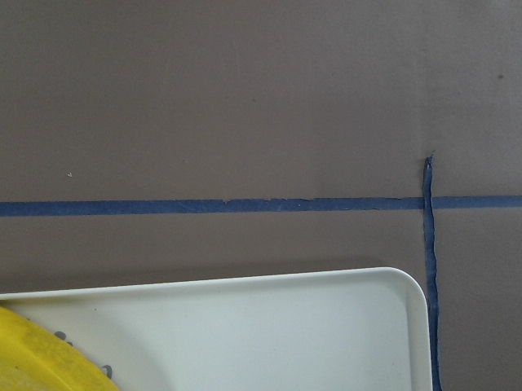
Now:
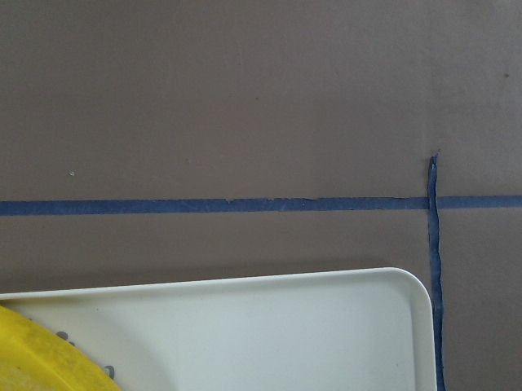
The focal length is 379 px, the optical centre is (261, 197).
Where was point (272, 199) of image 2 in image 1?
[268, 200]
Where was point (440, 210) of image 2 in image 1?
[435, 210]
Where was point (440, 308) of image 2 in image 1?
[435, 307]
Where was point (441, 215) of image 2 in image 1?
[436, 215]
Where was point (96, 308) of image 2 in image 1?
[94, 308]
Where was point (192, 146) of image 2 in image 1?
[188, 147]
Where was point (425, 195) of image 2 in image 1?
[420, 195]
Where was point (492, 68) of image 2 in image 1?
[486, 69]
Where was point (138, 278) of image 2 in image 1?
[135, 279]
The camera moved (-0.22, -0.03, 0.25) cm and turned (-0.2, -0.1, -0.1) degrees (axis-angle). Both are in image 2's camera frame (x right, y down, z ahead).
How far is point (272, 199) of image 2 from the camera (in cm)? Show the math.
Match in image 1: (268, 200)
Lens distortion: small
With the camera's turn undone = (268, 200) rotated by (0.2, 0.1, 0.1) degrees = (269, 199)
Shift in x = 269 - 272 = -3 px, too small to triangulate
Estimated depth: about 28.8 cm
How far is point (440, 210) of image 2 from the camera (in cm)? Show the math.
Match in image 1: (435, 210)
Lens distortion: small
With the camera's turn undone = (435, 210) rotated by (0.2, 0.1, 0.1) degrees = (436, 209)
Shift in x = 436 - 440 = -4 px, too small to triangulate
Estimated depth: about 31.1 cm
